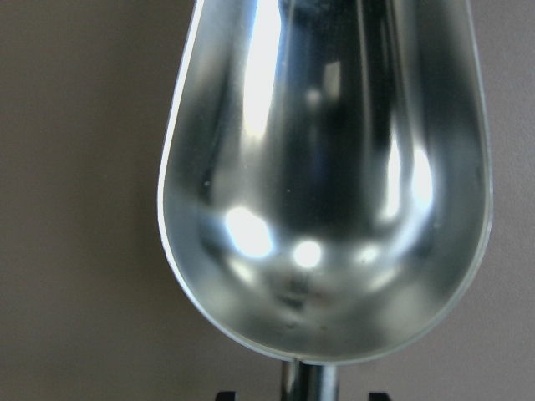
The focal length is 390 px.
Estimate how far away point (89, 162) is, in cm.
15.7
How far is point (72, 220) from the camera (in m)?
0.162
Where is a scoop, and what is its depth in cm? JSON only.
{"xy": [326, 184], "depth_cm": 13.7}
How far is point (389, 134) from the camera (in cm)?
13.1
